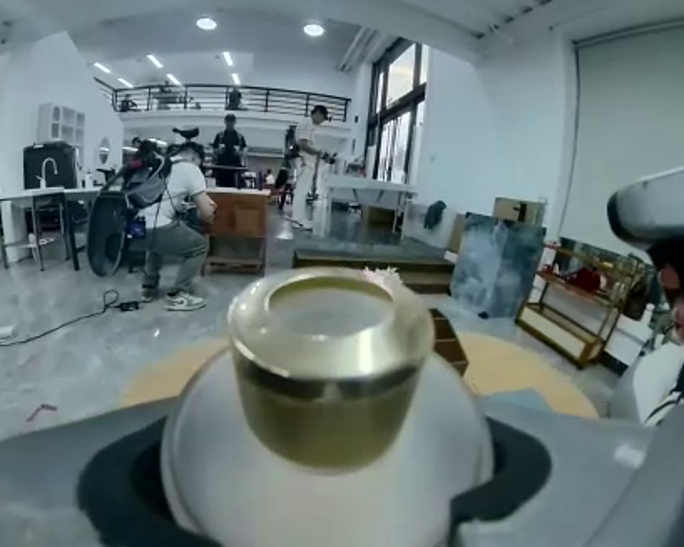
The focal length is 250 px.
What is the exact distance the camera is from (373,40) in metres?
4.137

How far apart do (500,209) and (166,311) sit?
2835mm

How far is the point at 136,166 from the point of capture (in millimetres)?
1113

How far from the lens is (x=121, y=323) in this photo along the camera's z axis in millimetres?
1141

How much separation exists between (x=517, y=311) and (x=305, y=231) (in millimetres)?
2328

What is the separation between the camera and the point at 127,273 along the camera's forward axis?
5.750 ft

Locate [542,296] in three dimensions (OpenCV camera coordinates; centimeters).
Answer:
(163.2, 20.0, 178.9)

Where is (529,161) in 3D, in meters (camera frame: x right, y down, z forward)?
(1.655, -0.955, 1.846)

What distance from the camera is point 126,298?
1.399 metres

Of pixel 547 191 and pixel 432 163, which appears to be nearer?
pixel 547 191

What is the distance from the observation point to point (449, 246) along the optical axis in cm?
283.7

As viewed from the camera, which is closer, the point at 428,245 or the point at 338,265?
the point at 338,265

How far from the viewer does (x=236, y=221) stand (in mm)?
1886

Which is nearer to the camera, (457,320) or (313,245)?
(457,320)

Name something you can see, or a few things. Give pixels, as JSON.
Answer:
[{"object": "gold lid", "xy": [330, 372]}]

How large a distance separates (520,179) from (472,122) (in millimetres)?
999

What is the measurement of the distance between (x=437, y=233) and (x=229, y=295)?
8.086 ft

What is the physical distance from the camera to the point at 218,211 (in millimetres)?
1812
